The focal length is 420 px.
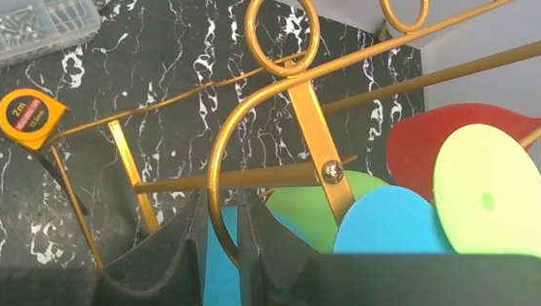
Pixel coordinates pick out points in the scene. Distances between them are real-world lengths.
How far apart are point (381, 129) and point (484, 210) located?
46.6 cm

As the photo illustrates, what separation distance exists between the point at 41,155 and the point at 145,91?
14.0 cm

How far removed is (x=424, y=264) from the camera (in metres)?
0.04

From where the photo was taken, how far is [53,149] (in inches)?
16.62

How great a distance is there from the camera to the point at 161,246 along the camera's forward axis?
94mm

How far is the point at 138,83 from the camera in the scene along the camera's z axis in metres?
0.49

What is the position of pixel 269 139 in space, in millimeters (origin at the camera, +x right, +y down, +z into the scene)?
(-4, -18, 557)

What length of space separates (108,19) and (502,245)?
463 mm

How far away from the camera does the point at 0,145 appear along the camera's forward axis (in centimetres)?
40.2

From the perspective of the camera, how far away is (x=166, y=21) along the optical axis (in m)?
0.52

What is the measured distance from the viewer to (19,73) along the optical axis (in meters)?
0.43

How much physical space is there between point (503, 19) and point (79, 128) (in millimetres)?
590

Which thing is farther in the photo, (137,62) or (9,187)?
(137,62)

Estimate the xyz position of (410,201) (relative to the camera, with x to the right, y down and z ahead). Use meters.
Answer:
(0.059, 0.020, 0.185)

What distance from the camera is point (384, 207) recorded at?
0.18m

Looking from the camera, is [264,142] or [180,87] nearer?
[180,87]

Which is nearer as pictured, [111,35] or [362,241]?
[362,241]
